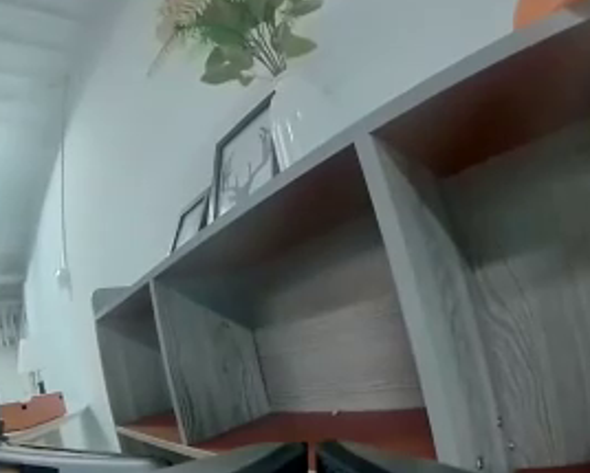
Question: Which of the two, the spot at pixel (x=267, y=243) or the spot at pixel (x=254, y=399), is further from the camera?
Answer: the spot at pixel (x=254, y=399)

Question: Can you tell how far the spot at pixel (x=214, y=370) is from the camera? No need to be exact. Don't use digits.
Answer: forty centimetres

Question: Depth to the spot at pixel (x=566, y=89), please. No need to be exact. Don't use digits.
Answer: sixteen centimetres

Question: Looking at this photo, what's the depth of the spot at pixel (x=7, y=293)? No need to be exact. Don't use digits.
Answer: two hundred twenty-nine centimetres

